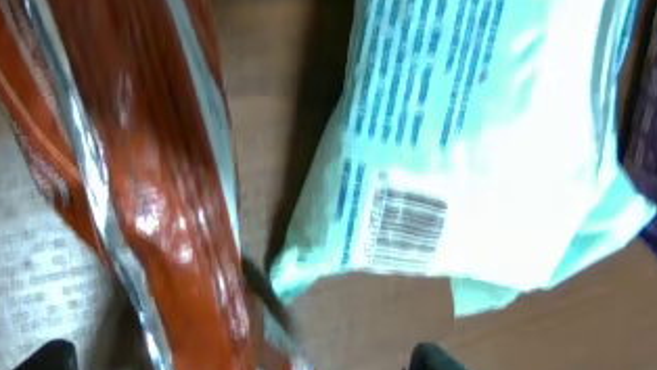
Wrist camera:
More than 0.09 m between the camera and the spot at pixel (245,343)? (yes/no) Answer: yes
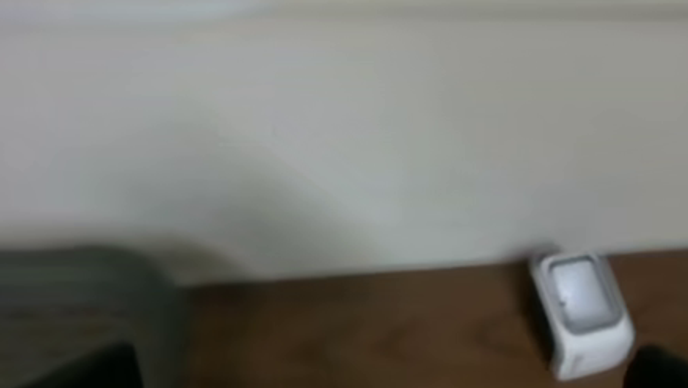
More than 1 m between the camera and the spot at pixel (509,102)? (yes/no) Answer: no
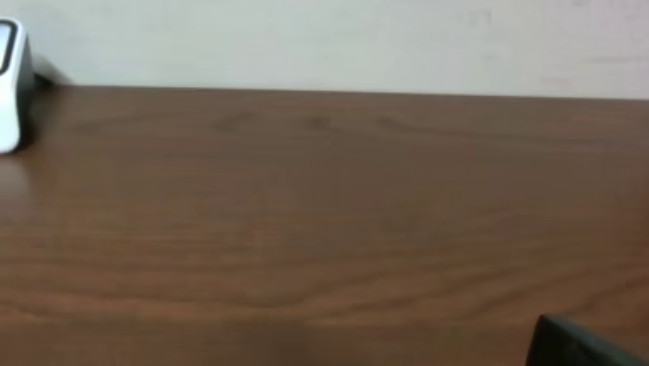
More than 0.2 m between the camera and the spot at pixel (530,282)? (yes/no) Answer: yes
